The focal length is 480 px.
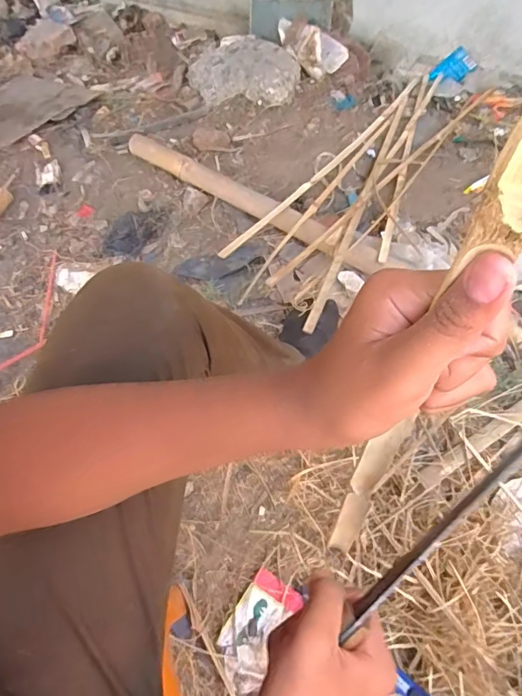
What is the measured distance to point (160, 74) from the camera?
133.5cm

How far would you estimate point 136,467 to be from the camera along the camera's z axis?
0.928 ft

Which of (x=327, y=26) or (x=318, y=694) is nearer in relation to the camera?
(x=318, y=694)

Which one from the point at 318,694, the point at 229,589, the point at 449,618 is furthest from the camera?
the point at 229,589

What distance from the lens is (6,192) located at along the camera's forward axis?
1.055 meters

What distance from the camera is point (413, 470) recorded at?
72.0 cm

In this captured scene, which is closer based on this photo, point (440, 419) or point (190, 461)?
point (190, 461)

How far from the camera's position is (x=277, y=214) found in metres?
0.958

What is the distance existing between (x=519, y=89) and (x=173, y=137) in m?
0.855

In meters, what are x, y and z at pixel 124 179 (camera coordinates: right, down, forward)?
(-0.305, -0.378, 1.078)

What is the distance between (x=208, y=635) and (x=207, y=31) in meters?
1.543

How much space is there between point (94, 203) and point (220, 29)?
78.3cm

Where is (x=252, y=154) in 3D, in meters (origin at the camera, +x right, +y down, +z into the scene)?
(-0.019, -0.445, 1.106)

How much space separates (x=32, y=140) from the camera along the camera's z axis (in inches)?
45.00

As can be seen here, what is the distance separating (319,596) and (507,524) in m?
0.496

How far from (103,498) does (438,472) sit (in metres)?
0.571

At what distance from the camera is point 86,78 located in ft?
4.397

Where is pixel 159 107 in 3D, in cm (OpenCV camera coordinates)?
(-25.8, -61.5, 122.7)

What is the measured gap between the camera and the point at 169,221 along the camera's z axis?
3.276ft

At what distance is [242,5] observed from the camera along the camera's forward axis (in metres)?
1.363

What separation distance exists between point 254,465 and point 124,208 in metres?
0.627

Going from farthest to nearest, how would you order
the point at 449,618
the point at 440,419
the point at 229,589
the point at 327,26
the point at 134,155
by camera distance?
the point at 327,26 > the point at 134,155 > the point at 440,419 > the point at 229,589 > the point at 449,618

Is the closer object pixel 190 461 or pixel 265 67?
pixel 190 461
